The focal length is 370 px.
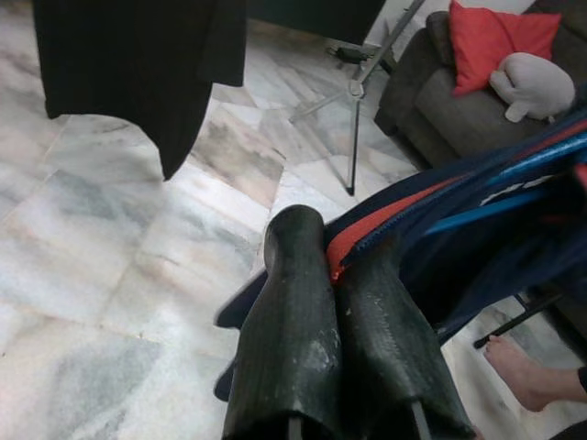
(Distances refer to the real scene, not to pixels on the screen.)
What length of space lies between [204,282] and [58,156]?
47.2cm

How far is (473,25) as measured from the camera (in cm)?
132.3

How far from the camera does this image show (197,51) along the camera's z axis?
0.589 m

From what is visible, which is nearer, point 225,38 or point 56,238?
point 225,38

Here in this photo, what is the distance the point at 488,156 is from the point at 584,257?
0.077 meters

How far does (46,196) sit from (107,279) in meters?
0.245

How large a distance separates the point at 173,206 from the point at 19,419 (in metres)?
0.513

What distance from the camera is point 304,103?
5.180 ft

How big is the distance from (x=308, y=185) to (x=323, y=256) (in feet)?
3.767

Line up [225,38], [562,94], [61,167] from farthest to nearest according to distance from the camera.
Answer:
[562,94]
[61,167]
[225,38]

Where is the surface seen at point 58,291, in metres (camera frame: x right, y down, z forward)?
(-0.445, 0.126, 0.688)

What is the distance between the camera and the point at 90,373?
0.640m

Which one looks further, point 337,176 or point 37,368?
point 337,176

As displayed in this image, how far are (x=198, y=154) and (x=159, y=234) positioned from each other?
1.068 ft

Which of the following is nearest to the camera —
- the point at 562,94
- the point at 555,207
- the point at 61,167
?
the point at 555,207

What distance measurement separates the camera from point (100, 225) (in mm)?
810

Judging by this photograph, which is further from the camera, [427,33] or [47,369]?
[427,33]

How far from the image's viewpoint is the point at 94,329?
2.221 feet

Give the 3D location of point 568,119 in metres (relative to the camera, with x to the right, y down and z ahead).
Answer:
(0.107, -0.041, 0.141)

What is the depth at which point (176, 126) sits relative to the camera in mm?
754

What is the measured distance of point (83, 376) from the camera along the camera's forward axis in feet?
2.079

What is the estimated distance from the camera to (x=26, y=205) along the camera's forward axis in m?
0.768

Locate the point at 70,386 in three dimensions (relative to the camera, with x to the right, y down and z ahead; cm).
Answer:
(-37.8, 27.4, 61.7)
